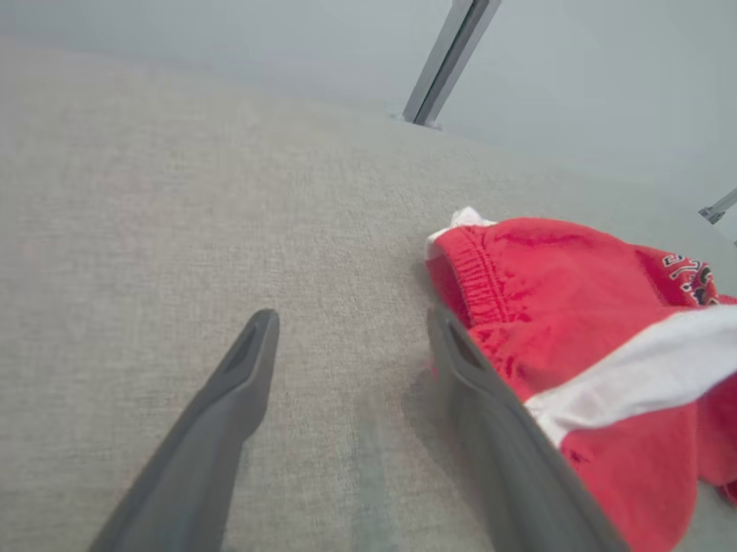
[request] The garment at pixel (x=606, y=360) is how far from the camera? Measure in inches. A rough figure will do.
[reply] around 5 in
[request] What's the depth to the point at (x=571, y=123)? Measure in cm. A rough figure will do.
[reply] around 76 cm
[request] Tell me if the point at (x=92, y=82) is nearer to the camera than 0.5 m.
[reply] yes
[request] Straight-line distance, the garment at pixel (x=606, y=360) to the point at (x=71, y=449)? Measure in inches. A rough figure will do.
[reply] around 7 in
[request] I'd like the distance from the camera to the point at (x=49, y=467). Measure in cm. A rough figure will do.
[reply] around 11 cm
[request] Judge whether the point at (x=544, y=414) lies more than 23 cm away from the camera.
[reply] no
